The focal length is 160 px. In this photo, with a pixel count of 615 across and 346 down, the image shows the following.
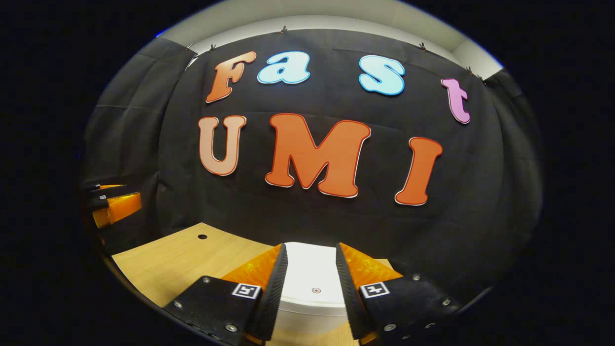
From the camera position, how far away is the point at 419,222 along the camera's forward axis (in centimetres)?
52.5

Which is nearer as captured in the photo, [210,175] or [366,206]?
[366,206]

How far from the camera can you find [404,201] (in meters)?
0.52

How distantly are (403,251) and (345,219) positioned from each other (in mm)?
392

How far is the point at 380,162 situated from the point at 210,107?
0.79 metres

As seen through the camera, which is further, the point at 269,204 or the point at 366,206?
the point at 269,204

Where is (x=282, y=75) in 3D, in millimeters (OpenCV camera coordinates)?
(-100, -435, 497)

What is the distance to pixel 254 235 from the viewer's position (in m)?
0.72

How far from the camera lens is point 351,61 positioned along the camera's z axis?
1.434ft

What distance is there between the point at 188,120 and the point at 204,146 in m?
0.20

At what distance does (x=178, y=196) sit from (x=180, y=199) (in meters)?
0.02

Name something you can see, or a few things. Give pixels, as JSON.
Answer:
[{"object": "white bin", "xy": [312, 292]}]

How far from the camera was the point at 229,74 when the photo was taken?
0.53 metres

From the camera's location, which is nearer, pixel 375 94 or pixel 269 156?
pixel 375 94

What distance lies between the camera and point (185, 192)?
2.226 ft

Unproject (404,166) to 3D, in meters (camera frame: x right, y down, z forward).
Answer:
(0.351, -0.028, 0.494)

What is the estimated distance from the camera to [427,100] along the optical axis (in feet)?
1.34

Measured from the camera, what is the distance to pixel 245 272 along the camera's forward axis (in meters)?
0.09
